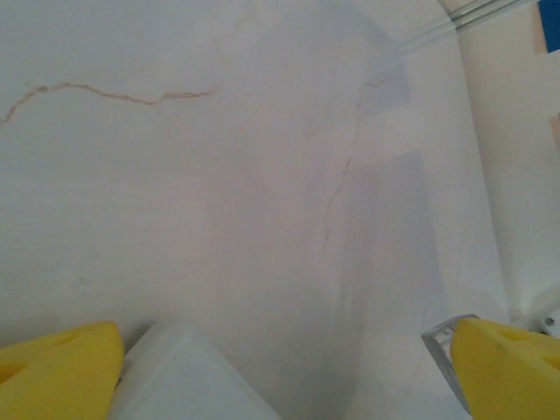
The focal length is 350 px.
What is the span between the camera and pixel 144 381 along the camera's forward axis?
98mm

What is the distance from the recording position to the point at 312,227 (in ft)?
0.66

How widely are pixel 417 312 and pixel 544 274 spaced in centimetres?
49.7

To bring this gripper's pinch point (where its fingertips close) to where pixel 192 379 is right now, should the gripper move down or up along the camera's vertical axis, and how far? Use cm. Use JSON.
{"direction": "down", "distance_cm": 1.9}

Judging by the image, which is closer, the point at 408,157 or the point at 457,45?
the point at 408,157

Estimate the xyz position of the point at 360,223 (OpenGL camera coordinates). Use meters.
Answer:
(0.057, -0.010, -0.247)

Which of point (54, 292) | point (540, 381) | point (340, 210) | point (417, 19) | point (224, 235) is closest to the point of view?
point (540, 381)

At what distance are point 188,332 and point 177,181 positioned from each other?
0.190 ft

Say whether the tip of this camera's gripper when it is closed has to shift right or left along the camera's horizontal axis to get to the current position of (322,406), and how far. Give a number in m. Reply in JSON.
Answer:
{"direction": "right", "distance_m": 0.021}

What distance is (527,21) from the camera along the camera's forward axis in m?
0.64

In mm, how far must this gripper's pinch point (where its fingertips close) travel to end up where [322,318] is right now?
108

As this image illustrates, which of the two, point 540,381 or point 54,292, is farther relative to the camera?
point 54,292

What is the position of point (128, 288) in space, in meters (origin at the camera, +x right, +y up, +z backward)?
(-0.052, -0.027, -0.116)

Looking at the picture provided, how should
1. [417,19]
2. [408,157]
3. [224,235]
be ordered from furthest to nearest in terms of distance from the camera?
[417,19]
[408,157]
[224,235]

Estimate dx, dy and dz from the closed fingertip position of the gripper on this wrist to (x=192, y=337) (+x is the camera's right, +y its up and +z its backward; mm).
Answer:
(-31, -7, -20)

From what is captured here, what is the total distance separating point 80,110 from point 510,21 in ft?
2.65

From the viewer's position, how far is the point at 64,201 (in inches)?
4.16

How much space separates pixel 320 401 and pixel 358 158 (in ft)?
0.54

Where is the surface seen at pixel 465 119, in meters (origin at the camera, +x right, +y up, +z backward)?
(0.323, 0.157, -0.596)

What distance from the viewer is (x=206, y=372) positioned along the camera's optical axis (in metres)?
0.11

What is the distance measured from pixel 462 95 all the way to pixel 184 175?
2.051 ft

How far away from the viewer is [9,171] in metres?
0.10

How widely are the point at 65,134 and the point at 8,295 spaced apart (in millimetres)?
50

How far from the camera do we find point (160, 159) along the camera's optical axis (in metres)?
0.13

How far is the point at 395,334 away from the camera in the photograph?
262 millimetres

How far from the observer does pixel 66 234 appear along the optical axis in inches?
4.12

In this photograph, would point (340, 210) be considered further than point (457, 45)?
No
